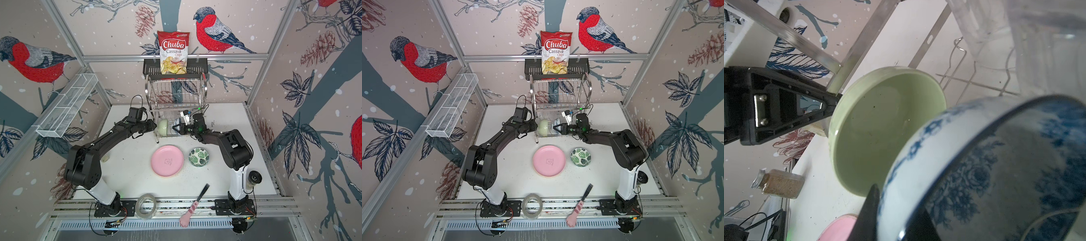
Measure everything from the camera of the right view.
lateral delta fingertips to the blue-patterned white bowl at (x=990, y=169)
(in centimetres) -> From here, 6.9 cm right.
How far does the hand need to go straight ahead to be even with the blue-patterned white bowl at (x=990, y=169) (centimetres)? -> Looks like 2.0 cm.
